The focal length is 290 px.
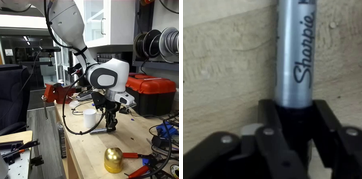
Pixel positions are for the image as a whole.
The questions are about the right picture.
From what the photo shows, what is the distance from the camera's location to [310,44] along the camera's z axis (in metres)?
0.156

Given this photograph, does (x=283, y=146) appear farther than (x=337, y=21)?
No

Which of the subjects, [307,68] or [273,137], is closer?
[273,137]

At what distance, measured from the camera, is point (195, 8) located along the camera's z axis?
16.0 centimetres

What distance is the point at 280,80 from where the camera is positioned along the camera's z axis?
16.0 cm

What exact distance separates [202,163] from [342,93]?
113 millimetres

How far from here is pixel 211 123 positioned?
17.7 centimetres

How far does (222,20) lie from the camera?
0.539 feet

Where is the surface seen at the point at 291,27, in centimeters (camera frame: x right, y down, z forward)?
(0.9, -3.2, 15.2)

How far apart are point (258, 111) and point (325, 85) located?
0.045 m

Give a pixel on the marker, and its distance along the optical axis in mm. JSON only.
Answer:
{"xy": [296, 36], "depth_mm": 153}

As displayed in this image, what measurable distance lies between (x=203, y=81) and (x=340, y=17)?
89mm

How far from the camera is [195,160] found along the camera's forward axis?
0.103 m

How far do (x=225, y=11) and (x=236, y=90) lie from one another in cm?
4.6

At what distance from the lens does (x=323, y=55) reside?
0.181 metres

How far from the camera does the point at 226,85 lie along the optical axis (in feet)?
0.568

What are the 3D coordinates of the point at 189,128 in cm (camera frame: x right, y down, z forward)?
(-5.0, 2.4, 17.4)

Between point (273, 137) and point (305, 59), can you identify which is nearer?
point (273, 137)
